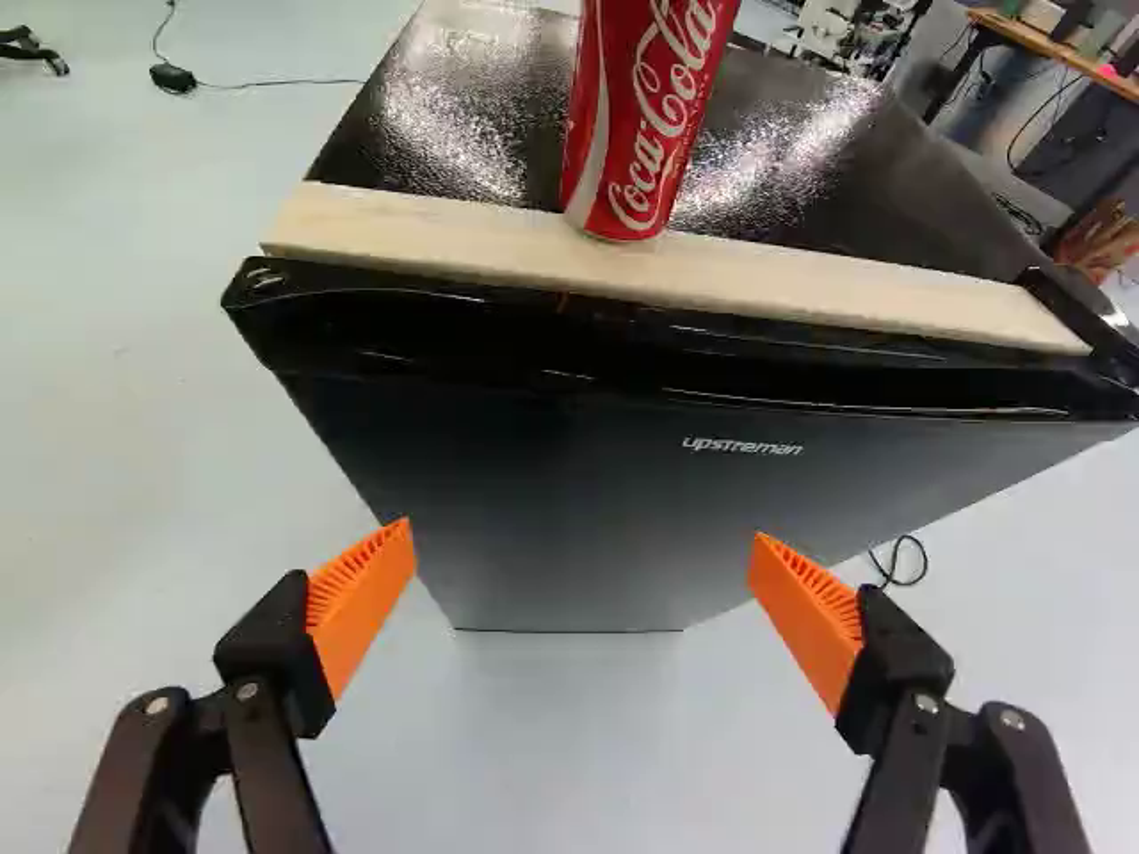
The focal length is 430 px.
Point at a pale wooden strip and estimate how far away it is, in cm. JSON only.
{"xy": [659, 271], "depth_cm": 21.1}
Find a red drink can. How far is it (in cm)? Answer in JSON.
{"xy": [648, 116], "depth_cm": 16.9}
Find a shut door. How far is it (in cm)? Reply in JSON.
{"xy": [589, 490], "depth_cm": 29.1}
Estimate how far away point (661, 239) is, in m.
0.226
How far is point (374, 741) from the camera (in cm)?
70.8
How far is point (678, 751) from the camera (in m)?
0.784
